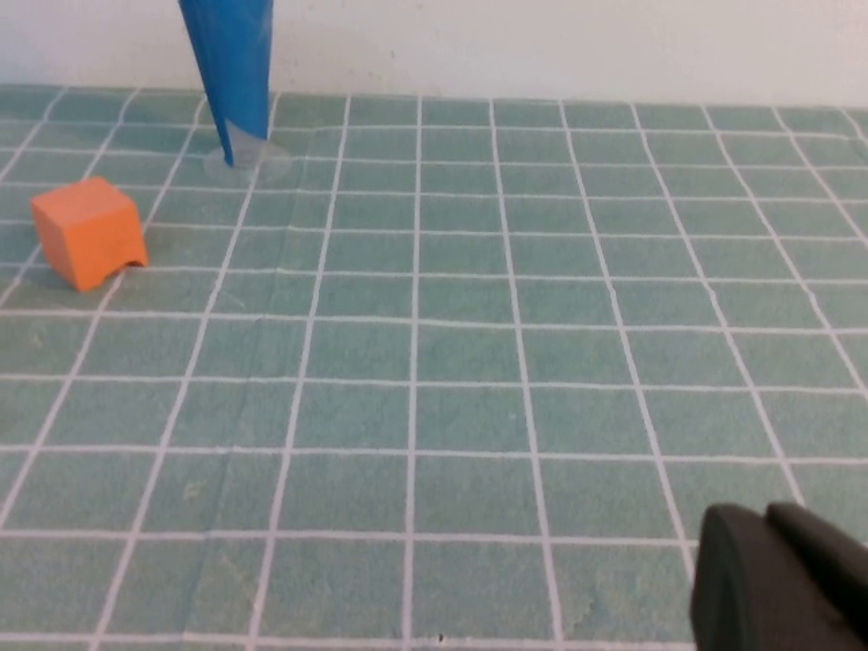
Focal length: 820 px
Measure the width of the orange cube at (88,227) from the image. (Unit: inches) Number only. 1.8
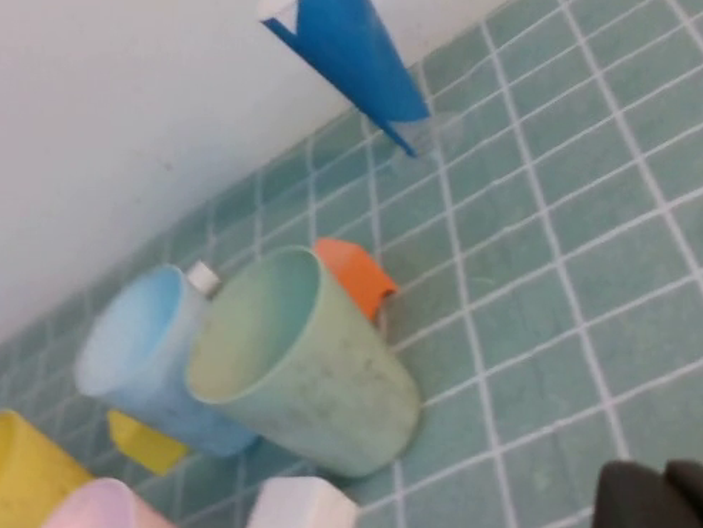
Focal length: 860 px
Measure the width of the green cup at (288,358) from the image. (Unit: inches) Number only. 2.7
